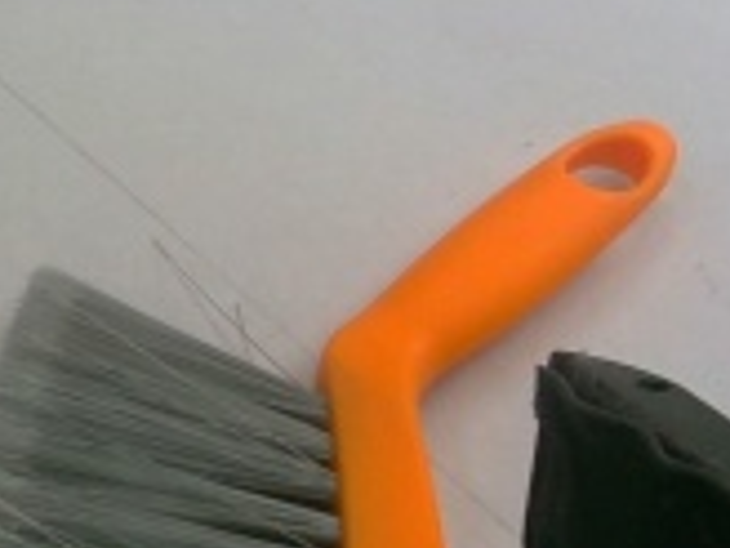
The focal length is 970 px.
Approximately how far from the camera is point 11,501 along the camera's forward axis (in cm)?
16.0

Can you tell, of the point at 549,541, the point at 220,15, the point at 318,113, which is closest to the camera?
the point at 549,541

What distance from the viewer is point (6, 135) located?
0.228 m

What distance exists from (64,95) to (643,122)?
0.466ft

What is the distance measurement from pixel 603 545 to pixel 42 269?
144 millimetres

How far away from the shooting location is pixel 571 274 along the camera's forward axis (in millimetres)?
225

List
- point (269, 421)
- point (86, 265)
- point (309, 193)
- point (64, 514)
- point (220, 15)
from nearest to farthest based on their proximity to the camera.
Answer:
point (64, 514)
point (269, 421)
point (86, 265)
point (309, 193)
point (220, 15)

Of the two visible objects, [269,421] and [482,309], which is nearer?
[269,421]

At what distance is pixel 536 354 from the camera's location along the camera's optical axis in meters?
0.211

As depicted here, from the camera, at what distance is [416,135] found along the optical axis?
25.5 centimetres

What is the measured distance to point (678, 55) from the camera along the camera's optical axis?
29.9cm

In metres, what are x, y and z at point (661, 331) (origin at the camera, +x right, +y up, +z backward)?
(0.061, -0.013, -0.223)

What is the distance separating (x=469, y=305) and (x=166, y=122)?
0.090 meters

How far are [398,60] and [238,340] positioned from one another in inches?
4.34

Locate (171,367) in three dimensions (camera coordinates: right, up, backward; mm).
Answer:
(-38, -18, -187)

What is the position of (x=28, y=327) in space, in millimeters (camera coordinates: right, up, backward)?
(-68, -10, -189)

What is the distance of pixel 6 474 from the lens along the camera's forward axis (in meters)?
0.164

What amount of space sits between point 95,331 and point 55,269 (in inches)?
0.81

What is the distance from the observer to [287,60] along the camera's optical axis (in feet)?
0.878

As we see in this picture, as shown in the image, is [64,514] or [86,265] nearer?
[64,514]

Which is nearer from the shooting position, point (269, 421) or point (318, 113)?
point (269, 421)

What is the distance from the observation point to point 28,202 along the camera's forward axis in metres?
0.214

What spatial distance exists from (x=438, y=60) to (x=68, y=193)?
112mm
